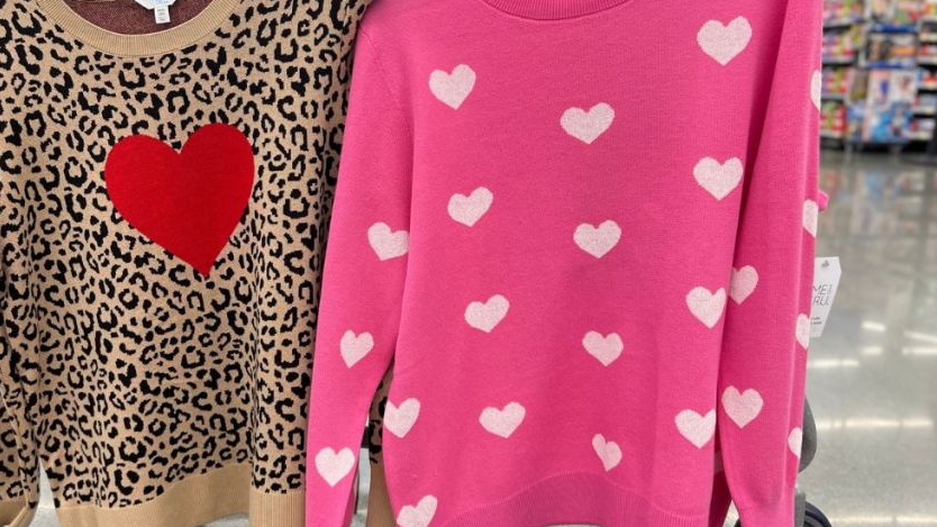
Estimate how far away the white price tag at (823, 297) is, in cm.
104.0
